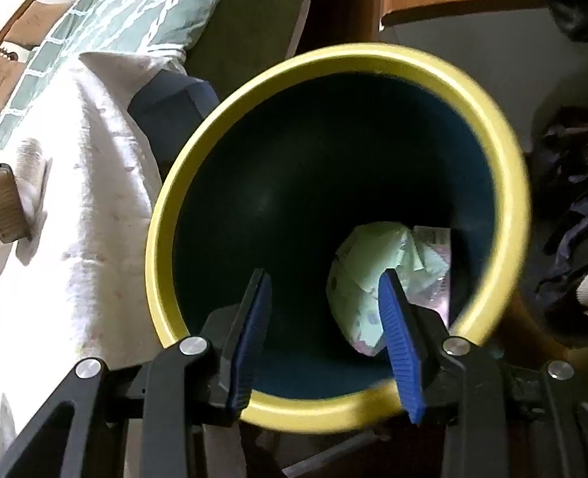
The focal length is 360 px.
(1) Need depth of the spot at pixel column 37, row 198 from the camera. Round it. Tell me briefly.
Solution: The z-distance from the camera to the spot at pixel column 37, row 198 is 0.25 m.
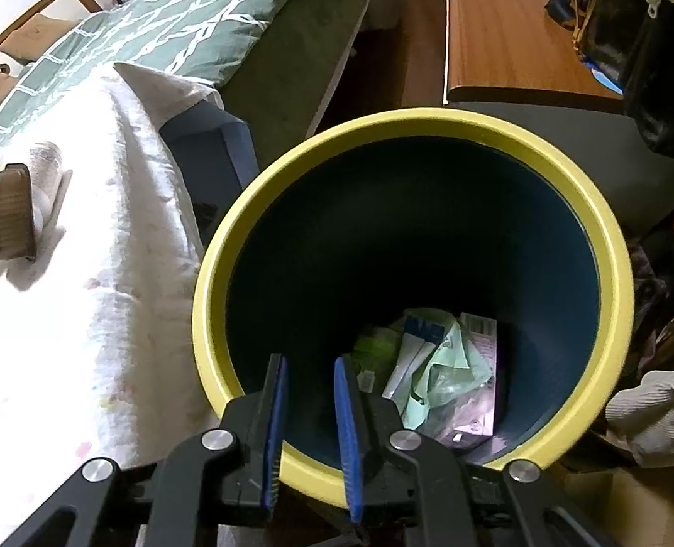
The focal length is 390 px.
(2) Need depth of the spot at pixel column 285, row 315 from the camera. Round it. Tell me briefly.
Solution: The z-distance from the camera to the spot at pixel column 285, row 315 is 0.27 m.
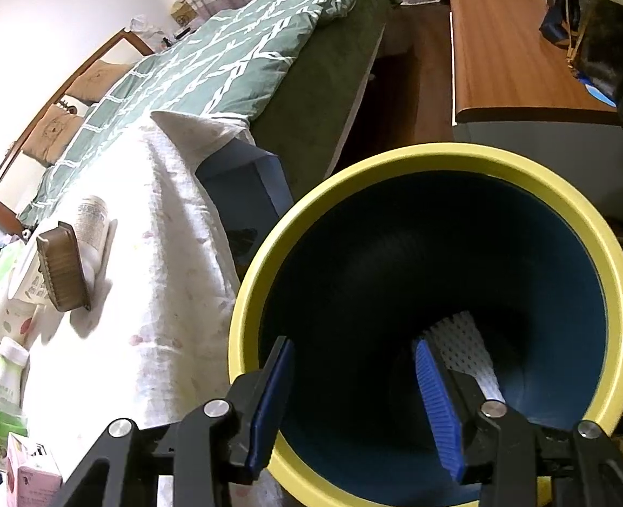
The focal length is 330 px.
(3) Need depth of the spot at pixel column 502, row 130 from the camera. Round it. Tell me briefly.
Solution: The z-distance from the camera to the spot at pixel column 502, row 130 is 0.38 m.
